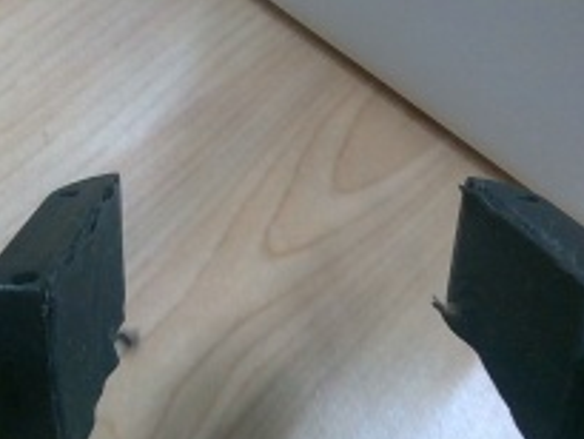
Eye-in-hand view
How much farther than the spot at (477, 411) is the spot at (257, 66) from the camera, in inches?
1.4 in
Give me the depth of the spot at (61, 394). Give it in inches.
2.8 in
Which has more distance from the camera: the spot at (69, 209) or the spot at (172, 303)?
The spot at (172, 303)
